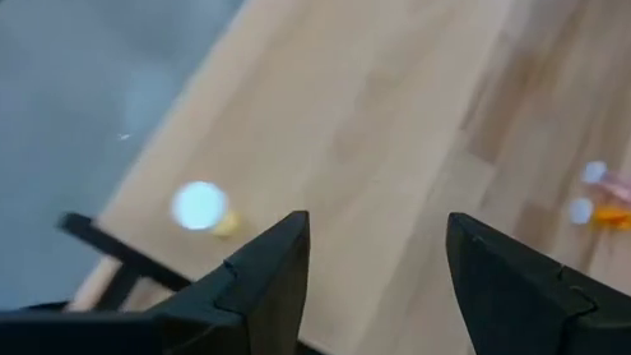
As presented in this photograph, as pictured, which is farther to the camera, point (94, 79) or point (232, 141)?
point (94, 79)

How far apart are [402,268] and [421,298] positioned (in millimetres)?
35

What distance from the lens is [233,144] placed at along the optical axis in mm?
310

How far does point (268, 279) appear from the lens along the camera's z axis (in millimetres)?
70

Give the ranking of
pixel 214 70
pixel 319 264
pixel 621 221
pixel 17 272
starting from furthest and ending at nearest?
pixel 17 272 → pixel 621 221 → pixel 214 70 → pixel 319 264

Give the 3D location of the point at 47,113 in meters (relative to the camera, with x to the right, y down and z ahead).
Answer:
(-0.874, -0.213, 1.408)

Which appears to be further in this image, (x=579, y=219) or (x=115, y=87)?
(x=115, y=87)

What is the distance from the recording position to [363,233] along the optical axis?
28.8cm

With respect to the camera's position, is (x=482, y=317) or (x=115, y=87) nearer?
(x=482, y=317)

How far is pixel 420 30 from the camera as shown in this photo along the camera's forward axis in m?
0.32

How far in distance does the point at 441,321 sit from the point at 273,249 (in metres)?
0.38

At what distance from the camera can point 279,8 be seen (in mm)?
330

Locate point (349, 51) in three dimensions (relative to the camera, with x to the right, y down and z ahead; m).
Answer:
(0.028, -0.099, 0.321)

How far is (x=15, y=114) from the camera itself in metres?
1.41

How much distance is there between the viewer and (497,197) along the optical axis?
437 millimetres

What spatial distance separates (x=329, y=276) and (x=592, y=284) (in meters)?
0.23

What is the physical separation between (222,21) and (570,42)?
4.097 ft

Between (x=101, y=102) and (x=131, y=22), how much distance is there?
0.31 metres

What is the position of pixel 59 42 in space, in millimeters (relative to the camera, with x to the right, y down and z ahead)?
(-880, -466, 1468)

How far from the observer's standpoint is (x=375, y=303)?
0.907 feet

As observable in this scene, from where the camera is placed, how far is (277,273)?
0.238ft

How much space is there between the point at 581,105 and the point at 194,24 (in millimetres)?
1336

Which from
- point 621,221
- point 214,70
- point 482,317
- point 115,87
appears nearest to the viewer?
point 482,317
